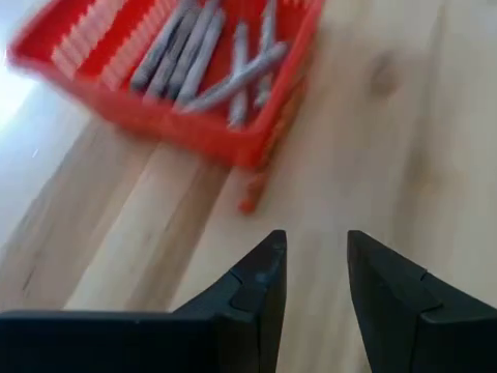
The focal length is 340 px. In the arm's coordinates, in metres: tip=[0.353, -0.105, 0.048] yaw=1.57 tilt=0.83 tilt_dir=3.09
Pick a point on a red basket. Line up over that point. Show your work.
Red basket: at (206, 134)
Going straight down, the gripper lands at: (306, 283)
Gap right in the picture ≈ -0.044 m
Gap up in the picture ≈ 0.051 m
Picture right, in the arm's axes = (cos(yaw), sin(yaw)) = (cos(1.57), sin(1.57)) = (0.001, 1.000)
Picture up, in the arm's axes = (-sin(yaw), cos(yaw)) = (-1.000, 0.001)
Move = gap right × picture right + gap up × picture up = -0.044 × (0.001, 1.000) + 0.051 × (-1.000, 0.001) = (-0.051, -0.044) m
New position = tip + move = (0.353, -0.105) + (-0.051, -0.044) = (0.302, -0.149) m
Length of the move = √((-0.051)² + (-0.044)²) = 0.067 m
Lined up before moving (within 0.02 m)? 0.067 ≥ 0.02, so no
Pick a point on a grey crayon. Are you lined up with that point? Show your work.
Grey crayon: at (144, 73)
Going straight down, the gripper lands at: (306, 283)
Gap right in the picture ≈ -0.092 m
Gap up in the picture ≈ 0.115 m
Picture right, in the arm's axes = (cos(yaw), sin(yaw)) = (cos(1.57), sin(1.57)) = (0.001, 1.000)
Picture up, in the arm's axes = (-sin(yaw), cos(yaw)) = (-1.000, 0.001)
Move = gap right × picture right + gap up × picture up = -0.092 × (0.001, 1.000) + 0.115 × (-1.000, 0.001) = (-0.115, -0.092) m
New position = tip + move = (0.353, -0.105) + (-0.115, -0.092) = (0.238, -0.197) m
Length of the move = √((-0.115)² + (-0.092)²) = 0.147 m
Lined up (within 0.02 m)? 0.147 ≥ 0.02, so no
